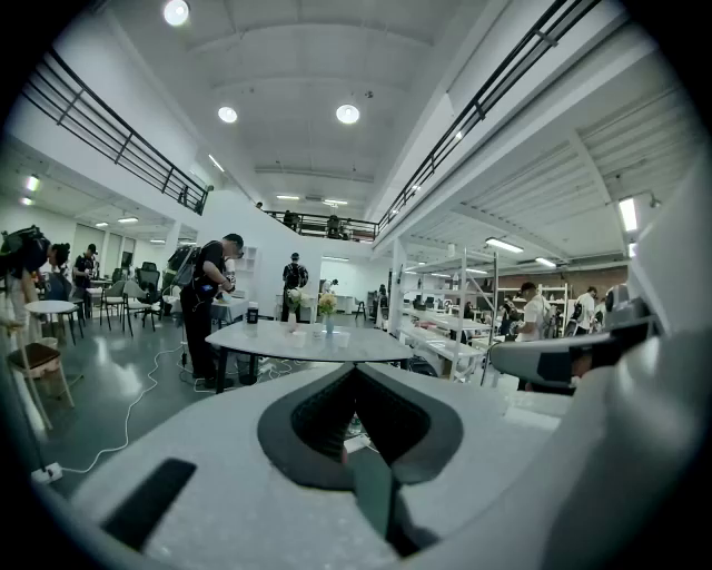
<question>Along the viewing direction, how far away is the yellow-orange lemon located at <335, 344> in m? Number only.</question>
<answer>Not in this picture.</answer>
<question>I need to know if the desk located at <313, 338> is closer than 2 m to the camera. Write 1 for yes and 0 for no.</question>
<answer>1</answer>
